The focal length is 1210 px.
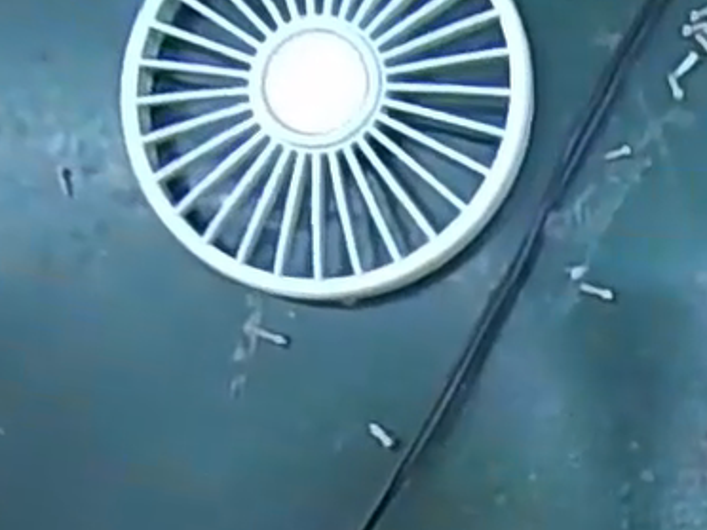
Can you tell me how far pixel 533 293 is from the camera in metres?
0.258

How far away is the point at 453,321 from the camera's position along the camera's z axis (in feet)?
0.859

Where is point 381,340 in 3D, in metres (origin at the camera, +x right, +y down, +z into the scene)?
(0.006, 0.017, 0.268)

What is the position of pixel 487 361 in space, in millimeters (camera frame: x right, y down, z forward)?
(29, 21, 259)

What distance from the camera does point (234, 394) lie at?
272mm

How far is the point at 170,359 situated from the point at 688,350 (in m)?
0.114

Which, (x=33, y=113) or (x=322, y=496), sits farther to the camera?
(x=33, y=113)

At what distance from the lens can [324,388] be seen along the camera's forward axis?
269 millimetres

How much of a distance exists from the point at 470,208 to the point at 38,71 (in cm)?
11.1

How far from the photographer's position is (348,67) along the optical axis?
0.259m

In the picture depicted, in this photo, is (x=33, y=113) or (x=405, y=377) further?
(x=33, y=113)

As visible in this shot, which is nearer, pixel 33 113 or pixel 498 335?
pixel 498 335

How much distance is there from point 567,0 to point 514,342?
0.076 m

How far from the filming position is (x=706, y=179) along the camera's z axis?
0.253 metres

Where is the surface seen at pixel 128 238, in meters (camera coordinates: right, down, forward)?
(-0.050, -0.006, 0.283)

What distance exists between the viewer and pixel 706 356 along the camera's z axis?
9.82 inches

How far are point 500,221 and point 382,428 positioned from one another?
5.2 centimetres

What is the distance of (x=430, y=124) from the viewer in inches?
10.11

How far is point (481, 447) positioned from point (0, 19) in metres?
0.152

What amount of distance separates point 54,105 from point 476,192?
0.104 meters

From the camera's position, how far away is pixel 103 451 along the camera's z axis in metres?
0.278
